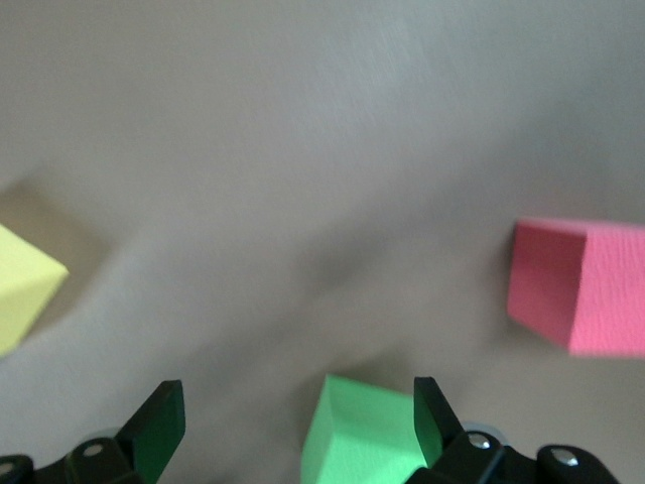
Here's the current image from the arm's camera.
(1) Suppose the pink block at column 576, row 291 gets flicked horizontally so it crosses the whole picture before leaving. Does it go right or left?
Solution: Left
(2) Suppose a bug flipped the camera feed horizontally. Would the yellow block at column 32, row 276 then show up to the right or left of the pink block at column 576, row 291?
Solution: Right
(3) If crop_x is updated from the yellow block at column 32, row 276's center x to the green block at column 361, row 439's center x, does the crop move toward the left or right?
Solution: Right
(4) Reading the picture as a north-up map, is the yellow block at column 32, row 276 further south than the green block at column 361, row 439?
Solution: No
(5) Sorting by position in the frame with the highest in the image listed first, which of the green block at column 361, row 439 or the yellow block at column 32, row 276 comes first?
Solution: The yellow block
